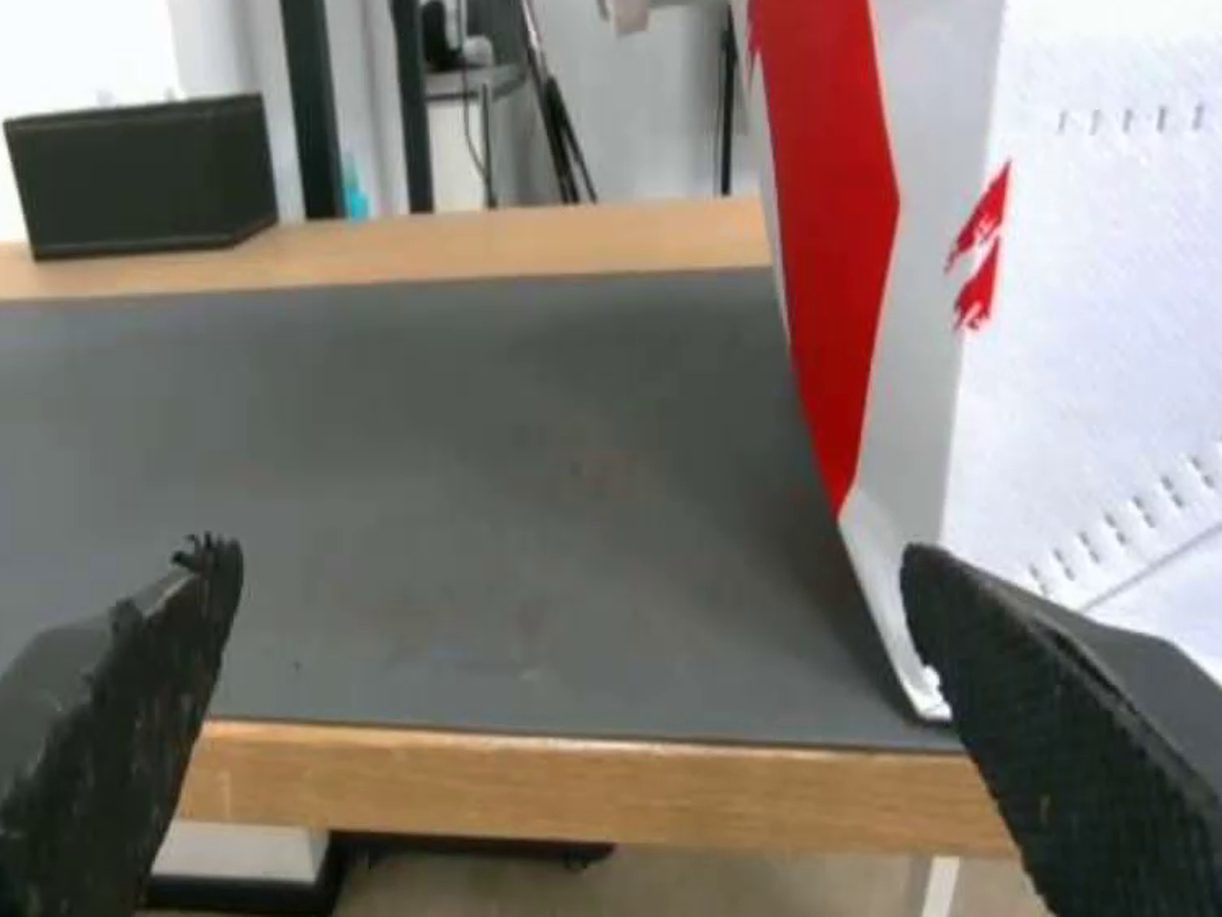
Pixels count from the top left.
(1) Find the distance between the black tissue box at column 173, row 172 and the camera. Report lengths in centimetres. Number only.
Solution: 71.0
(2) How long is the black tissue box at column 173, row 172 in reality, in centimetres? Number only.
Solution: 22.8
